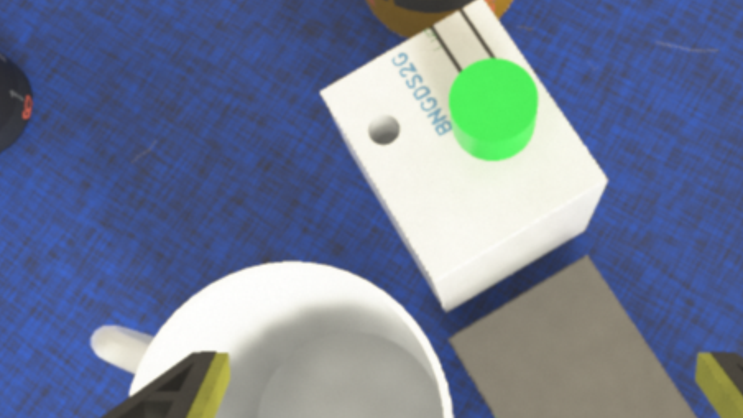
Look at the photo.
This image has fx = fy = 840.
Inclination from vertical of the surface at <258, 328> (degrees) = 3
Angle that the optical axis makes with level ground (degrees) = 73
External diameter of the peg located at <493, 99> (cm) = 2.9
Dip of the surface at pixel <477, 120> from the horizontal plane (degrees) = 0
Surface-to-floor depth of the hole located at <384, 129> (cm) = 1.9
